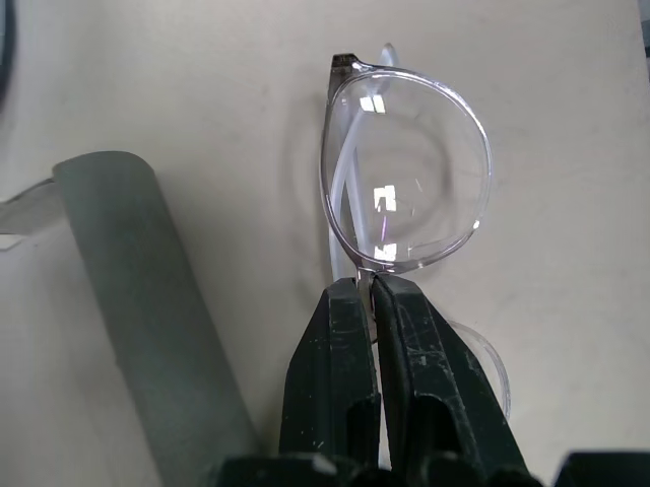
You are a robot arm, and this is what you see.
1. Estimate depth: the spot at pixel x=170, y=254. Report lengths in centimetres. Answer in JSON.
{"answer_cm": 13.3}
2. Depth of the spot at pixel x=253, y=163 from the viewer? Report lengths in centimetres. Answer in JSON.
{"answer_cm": 14.3}
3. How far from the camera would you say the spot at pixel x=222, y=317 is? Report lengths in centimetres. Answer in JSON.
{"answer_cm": 13.4}
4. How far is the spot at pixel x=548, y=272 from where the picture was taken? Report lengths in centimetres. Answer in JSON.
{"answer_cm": 13.0}
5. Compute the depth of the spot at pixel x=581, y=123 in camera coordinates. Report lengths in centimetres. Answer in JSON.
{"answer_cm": 12.7}
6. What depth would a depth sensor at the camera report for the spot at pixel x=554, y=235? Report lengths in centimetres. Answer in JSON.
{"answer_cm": 12.9}
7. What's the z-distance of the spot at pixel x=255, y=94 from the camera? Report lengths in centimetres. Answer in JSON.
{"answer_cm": 14.5}
